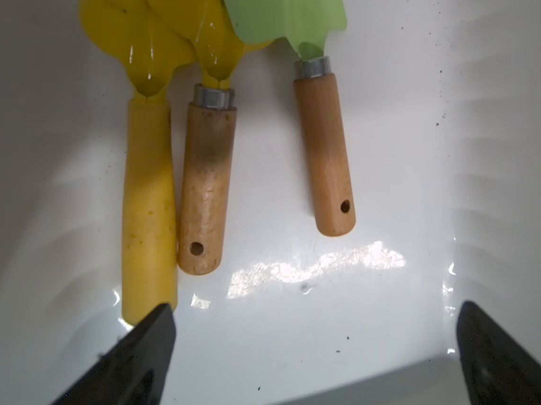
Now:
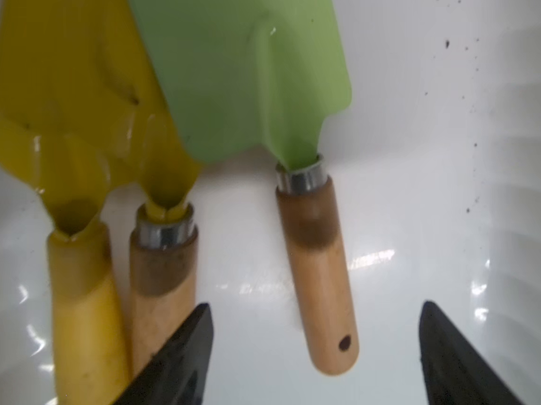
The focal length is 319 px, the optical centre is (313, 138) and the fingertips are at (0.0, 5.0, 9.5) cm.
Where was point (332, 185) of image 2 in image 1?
[335, 77]
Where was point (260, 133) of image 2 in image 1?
[283, 29]
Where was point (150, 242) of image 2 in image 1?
[205, 103]
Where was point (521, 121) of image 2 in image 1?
[471, 48]
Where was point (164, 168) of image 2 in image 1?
[218, 50]
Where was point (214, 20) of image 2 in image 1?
out of view
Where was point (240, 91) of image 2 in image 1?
out of view
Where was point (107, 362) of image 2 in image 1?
[165, 206]
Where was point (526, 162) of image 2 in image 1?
[476, 80]
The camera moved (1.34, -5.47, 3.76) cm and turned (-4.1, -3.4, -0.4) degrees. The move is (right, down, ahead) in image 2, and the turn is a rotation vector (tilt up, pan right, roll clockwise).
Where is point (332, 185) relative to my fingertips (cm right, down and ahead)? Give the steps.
Match in image 1: (335, 77)
Lens distortion: small
Without the rotation = (335, 77) rotated by (4.1, 3.4, 0.4) degrees = (355, 53)
Disparity in y = 53 - 185 = -132 px
Pixels from centre = 53 - 138 = -85 px
Depth = (focal length · move down - pixels from centre · move ahead) / disparity = (319 · (-5.47) - (-85) · 3.76) / (-132) = (-1744.93 - (-319.6)) / (-132) = -1425.33 / (-132) = 10.8 cm
Right of the camera = (x - centre x) · depth / focal length = (332 - 313) · 10.8 / 319 = 0.6 cm
Down from the camera = (y - centre y) · depth / focal length = (185 - 138) · 10.8 / 319 = 1.6 cm
From the fingertips = (right, down, depth) - fingertips = (0.6, 1.6, 10.8) - (0.0, 5.0, 9.5) = (0.6, -3.4, 1.3) cm
Between the fingers? no
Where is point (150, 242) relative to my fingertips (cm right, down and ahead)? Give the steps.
Match in image 1: (205, 103)
Lens distortion: small
Without the rotation = (205, 103) rotated by (4.1, 3.4, 0.4) degrees = (225, 80)
Disparity in y = 80 - 242 = -162 px
Pixels from centre = 80 - 138 = -58 px
Depth = (focal length · move down - pixels from centre · move ahead) / disparity = (319 · (-5.47) - (-58) · 3.76) / (-162) = (-1744.93 - (-218.08)) / (-162) = -1526.85 / (-162) = 9.4 cm
Right of the camera ≈ -4.8 cm
Down from the camera ≈ 2.9 cm
From the fingertips = (right, down, depth) - fingertips = (-4.8, 2.9, 9.4) - (0.0, 5.0, 9.5) = (-4.8, -2.1, -0.1) cm
Between the fingers? no
